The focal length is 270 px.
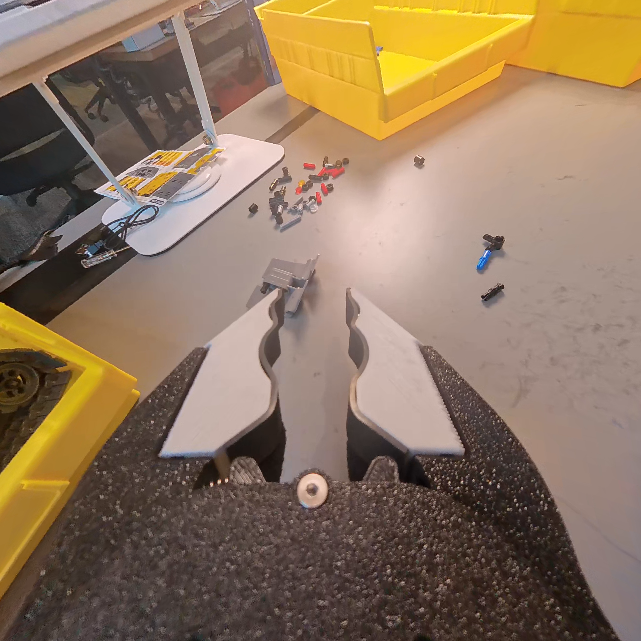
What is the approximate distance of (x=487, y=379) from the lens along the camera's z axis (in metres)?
0.160

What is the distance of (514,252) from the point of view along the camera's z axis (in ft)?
0.664

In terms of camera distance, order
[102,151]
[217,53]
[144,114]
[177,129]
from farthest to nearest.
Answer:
[102,151]
[144,114]
[177,129]
[217,53]

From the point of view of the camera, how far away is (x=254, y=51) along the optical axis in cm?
156.6

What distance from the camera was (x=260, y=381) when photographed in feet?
0.267

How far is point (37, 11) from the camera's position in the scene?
0.583ft

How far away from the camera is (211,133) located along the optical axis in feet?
1.211

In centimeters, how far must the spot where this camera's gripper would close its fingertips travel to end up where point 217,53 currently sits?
193.8

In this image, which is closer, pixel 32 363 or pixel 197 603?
pixel 197 603

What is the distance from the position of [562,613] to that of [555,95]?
448mm

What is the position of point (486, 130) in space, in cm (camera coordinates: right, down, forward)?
(17.9, -20.4, 28.9)

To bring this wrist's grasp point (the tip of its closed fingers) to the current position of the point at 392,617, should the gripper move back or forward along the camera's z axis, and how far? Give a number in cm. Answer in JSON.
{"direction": "back", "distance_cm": 11.4}

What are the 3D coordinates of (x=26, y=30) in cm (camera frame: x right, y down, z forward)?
(-19.3, -19.1, 17.7)

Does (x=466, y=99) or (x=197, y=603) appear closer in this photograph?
(x=197, y=603)

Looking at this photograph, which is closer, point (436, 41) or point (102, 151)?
point (436, 41)

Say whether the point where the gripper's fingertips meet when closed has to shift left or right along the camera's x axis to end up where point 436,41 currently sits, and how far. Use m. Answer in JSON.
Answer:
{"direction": "right", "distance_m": 0.167}

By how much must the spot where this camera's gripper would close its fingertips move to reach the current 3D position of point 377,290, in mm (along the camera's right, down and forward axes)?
(45, -9, 58)

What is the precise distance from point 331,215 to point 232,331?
205mm

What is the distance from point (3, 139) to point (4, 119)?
10.0cm

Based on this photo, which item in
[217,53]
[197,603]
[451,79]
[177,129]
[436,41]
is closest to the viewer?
[197,603]

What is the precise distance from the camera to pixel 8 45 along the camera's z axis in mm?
175

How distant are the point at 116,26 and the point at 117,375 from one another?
10.90 inches

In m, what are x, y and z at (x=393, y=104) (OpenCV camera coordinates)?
(0.076, -0.224, 0.279)

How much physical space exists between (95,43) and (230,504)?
0.342m

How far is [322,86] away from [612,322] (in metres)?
0.405

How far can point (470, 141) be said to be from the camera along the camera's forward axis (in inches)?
11.26

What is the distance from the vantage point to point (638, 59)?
25.5cm
